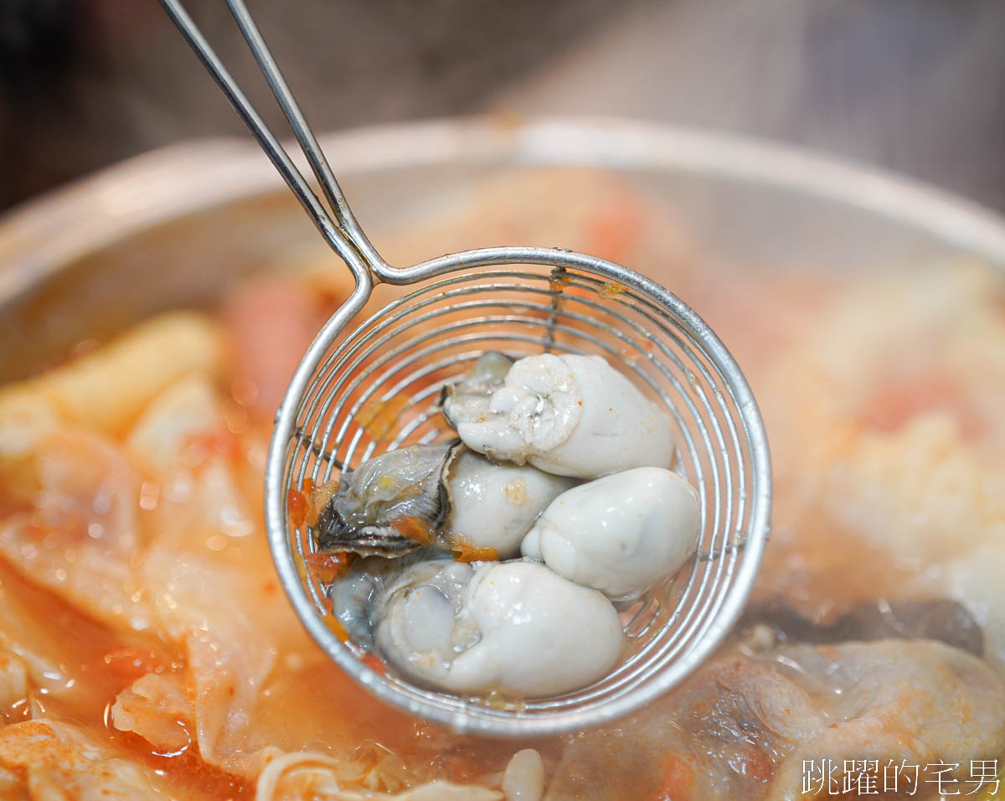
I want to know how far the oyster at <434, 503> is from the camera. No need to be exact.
Roughly 15 cm.

